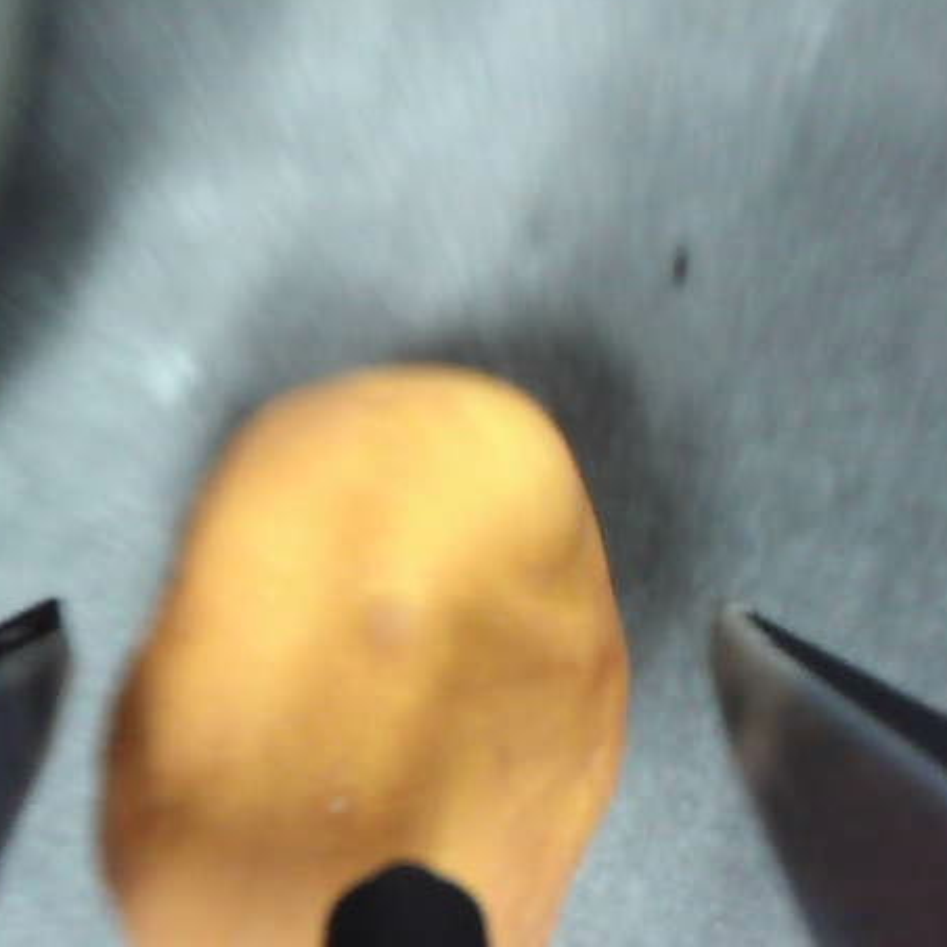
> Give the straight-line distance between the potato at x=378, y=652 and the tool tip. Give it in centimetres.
I'd put it at 3.5 cm.
